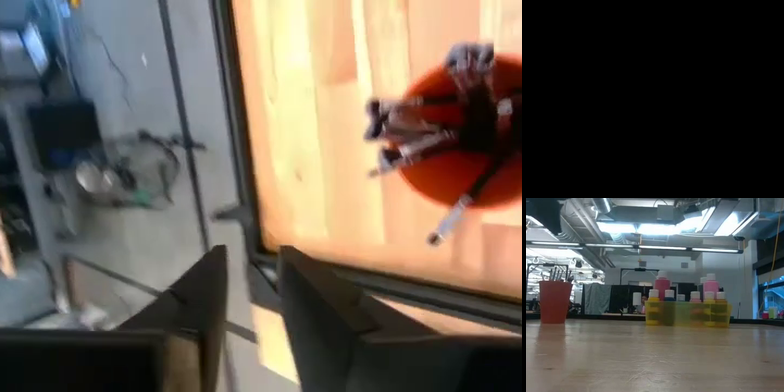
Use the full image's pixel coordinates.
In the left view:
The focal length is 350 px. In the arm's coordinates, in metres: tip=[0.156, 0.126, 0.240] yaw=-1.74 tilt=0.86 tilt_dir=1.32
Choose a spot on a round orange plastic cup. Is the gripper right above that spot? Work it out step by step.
Round orange plastic cup: pixel (476, 164)
Where the gripper would land: (434, 183)
Gap right in the image ~ 0.015 m
Gap up in the image ~ 0.011 m
Image right, in the arm's axes = (cos(yaw), sin(yaw)) = (cos(-1.74), sin(-1.74)) = (-0.168, -0.986)
Image up, in the arm's axes = (-sin(yaw), cos(yaw)) = (0.986, -0.168)
Move = gap right * image right + gap up * image up = 0.015 * (-0.168, -0.986) + 0.011 * (0.986, -0.168) = (0.008, -0.017) m
Target = tip + move = (0.156, 0.126) + (0.008, -0.017) = (0.164, 0.109) m
Distance to move = sqrt(0.008**2 + (-0.017)**2) = 0.019 m
Lined up (within 0.02 m)? 0.019 < 0.02, so yes
